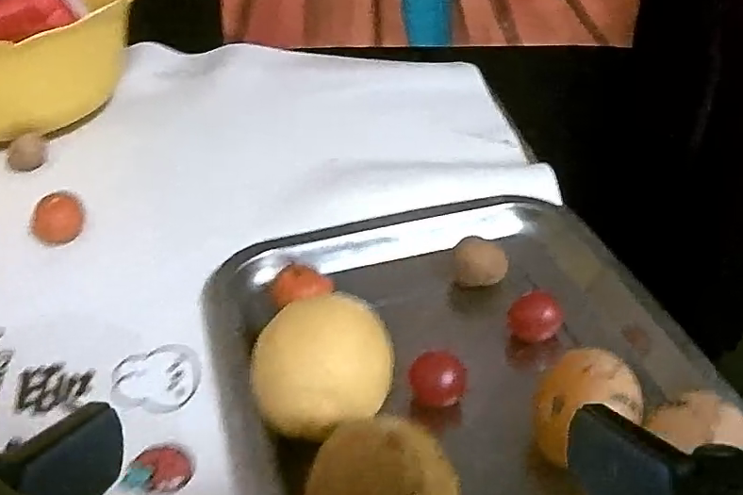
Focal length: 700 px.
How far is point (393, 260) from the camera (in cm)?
37.9
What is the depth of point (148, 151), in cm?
49.3
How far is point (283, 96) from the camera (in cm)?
57.0
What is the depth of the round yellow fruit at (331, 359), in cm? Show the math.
Actual span ≈ 5.7 cm
Edges: (255, 395), (388, 333)
Apparent span = √((388 - 255)² + (395 - 333)²) = 147 px
Depth = focal length × actual span / apparent span = 700 × 5.7 / 147 = 27.1 cm
